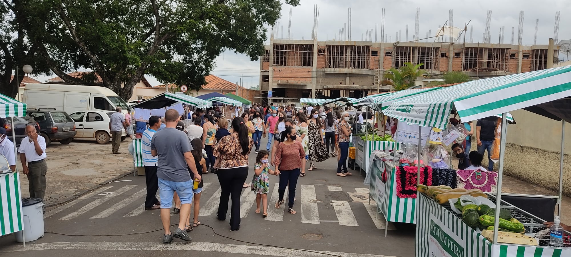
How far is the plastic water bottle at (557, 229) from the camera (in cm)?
313.7
